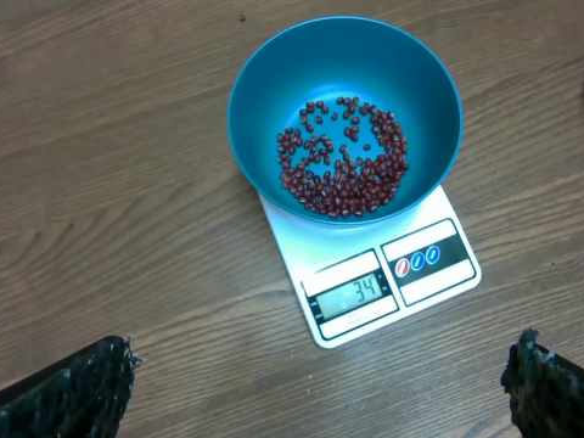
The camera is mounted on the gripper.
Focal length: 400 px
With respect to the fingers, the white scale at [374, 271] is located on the right.
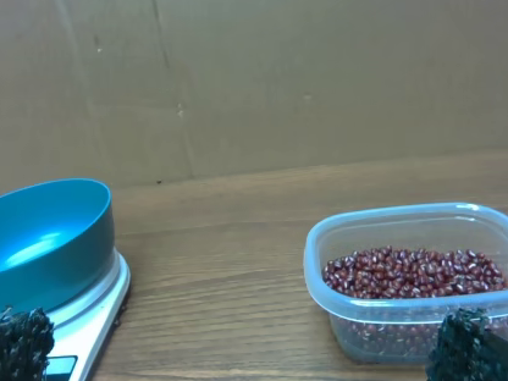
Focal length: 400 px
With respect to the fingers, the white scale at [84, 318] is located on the left.
